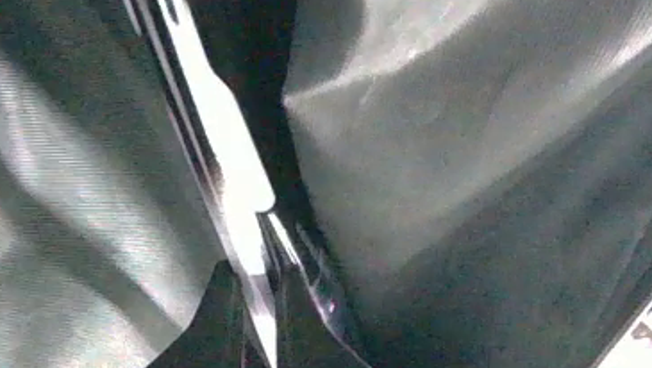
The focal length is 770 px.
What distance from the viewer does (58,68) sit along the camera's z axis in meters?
0.132

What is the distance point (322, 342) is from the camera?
10.1 cm

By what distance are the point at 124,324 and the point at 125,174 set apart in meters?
0.046

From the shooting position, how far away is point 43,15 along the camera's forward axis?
0.407ft

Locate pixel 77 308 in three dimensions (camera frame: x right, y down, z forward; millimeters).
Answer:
(-56, 28, 170)

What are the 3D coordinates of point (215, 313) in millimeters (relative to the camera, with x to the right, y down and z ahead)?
(-17, 19, 114)

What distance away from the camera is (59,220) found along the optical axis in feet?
0.504

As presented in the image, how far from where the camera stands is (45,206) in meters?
0.150

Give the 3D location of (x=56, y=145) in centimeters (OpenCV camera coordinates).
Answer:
(-5.1, -0.7, 14.2)

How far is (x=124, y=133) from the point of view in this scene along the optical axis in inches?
5.66

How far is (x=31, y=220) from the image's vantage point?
5.94 inches

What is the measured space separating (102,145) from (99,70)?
0.017 metres

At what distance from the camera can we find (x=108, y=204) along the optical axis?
155 millimetres

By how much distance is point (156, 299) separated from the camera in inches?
6.95
